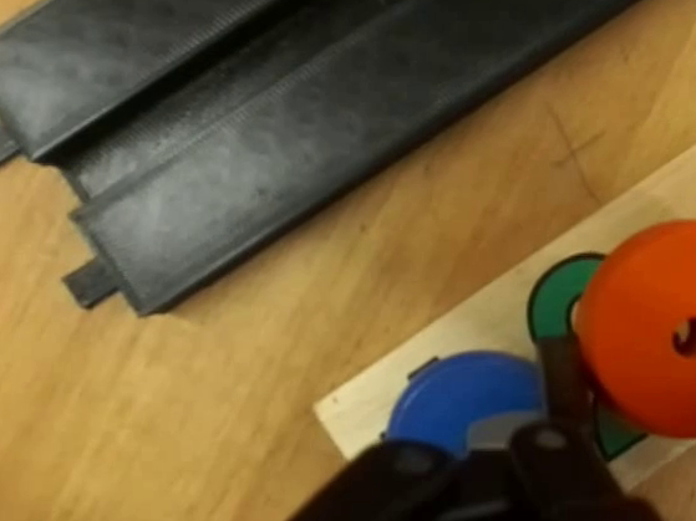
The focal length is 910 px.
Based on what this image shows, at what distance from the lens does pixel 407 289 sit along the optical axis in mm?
200

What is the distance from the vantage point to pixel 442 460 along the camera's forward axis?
4.68 inches

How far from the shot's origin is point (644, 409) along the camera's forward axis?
0.14 meters

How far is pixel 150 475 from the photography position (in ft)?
0.68

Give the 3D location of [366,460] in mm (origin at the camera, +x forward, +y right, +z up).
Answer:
(120, 3, -26)

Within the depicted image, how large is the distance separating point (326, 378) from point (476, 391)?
0.144 ft

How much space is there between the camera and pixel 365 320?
20.1 cm

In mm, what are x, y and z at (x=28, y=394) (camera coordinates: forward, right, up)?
(209, -66, -29)

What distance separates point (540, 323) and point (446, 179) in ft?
0.12

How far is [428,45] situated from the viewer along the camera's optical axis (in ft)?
0.61

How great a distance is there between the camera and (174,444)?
0.20 m

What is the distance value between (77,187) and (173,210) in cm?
2.6

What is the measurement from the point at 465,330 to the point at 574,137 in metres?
0.05

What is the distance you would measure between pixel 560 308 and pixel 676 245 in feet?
0.14

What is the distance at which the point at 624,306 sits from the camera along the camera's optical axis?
0.15 meters

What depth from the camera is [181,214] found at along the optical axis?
191 mm

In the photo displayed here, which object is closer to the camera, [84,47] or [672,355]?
[672,355]

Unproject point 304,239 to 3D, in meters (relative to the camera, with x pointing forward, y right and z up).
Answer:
(0.202, -0.009, 0.005)

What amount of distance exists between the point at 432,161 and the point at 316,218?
28mm

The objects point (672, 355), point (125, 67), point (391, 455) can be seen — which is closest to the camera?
point (391, 455)

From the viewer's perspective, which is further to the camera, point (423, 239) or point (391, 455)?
point (423, 239)

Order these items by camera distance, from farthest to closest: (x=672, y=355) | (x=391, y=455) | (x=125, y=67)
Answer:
(x=125, y=67), (x=672, y=355), (x=391, y=455)

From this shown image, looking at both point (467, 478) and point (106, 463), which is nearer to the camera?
point (467, 478)
